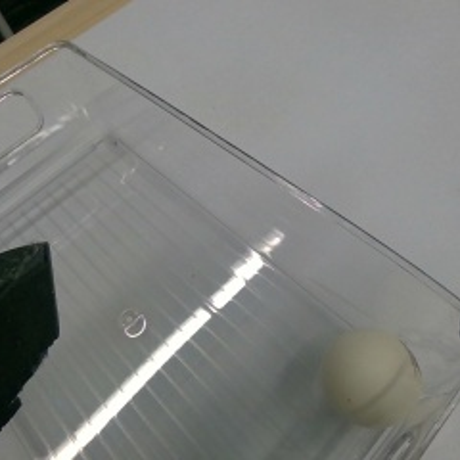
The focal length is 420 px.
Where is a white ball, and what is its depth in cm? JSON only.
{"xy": [370, 372], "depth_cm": 15.9}
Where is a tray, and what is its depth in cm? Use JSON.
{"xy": [217, 275], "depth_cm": 23.6}
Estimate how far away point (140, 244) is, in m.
0.253
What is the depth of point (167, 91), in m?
0.322
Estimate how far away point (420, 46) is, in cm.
31.0
